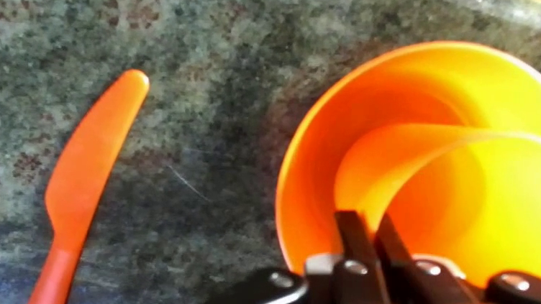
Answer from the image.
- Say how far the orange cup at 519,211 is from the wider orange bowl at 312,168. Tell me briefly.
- Just about 8.3 cm.
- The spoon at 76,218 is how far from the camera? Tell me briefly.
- It's roughly 23.4 cm from the lens.
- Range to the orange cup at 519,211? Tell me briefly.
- About 20.5 cm.
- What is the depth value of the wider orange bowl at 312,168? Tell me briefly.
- About 22.9 cm from the camera.
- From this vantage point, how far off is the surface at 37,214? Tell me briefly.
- 23.5 cm, roughly.
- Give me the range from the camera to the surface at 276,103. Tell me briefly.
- It's roughly 23.5 cm from the lens.
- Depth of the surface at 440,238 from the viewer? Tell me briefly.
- It's 23.5 cm away.
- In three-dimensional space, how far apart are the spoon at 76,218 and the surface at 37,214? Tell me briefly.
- Roughly 1.8 cm in a straight line.
